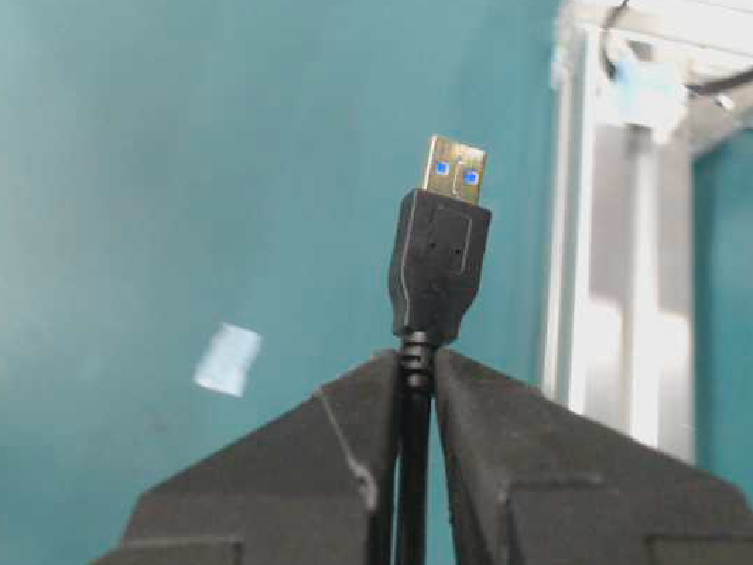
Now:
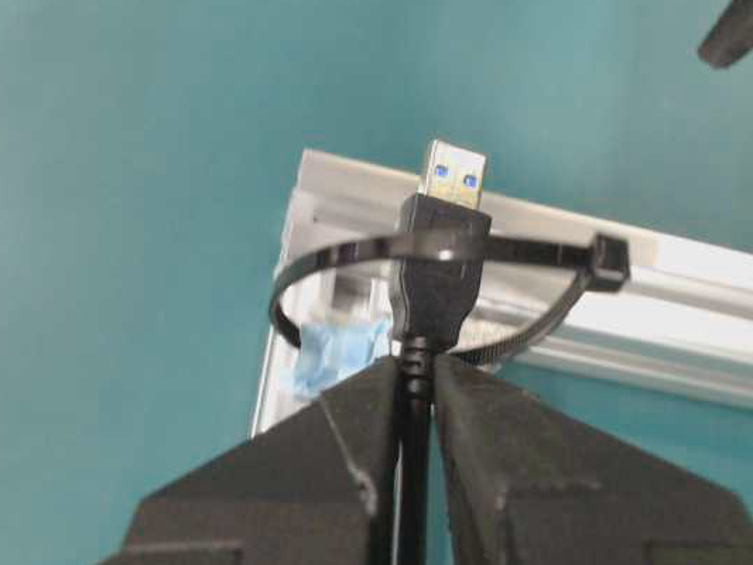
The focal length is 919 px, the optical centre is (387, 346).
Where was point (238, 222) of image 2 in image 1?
[520, 29]
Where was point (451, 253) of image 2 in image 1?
moved
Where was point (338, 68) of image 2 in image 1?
out of view
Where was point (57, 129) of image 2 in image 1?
out of view
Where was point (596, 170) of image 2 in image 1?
out of view
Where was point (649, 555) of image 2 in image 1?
on the gripper
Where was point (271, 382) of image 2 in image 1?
[587, 110]
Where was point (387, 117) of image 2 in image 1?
out of view
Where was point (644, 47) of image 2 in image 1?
out of view
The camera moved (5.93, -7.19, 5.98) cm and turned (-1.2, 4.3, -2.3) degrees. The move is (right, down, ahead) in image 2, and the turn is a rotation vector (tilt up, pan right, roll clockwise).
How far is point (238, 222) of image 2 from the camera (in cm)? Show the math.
In image 1: (520, 29)
Lens distortion: small
Corrected for the turn = (520, 29) rotated by (1.2, -4.3, 2.3) degrees = (464, 14)
Disparity in x = 464 − 238 = 226 px
Pixels from centre = 464 − 387 = 77 px
Depth = (focal length × move right − pixels from centre × move ahead) ÷ disparity = (919 × 5.93 − 77 × 5.98) ÷ 226 = (5449.67 − 460.46) ÷ 226 = 4989.21 ÷ 226 = 22.1 cm
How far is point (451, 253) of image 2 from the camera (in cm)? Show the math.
In image 1: it moved, so can't triangulate
Depth ≈ 13.8 cm
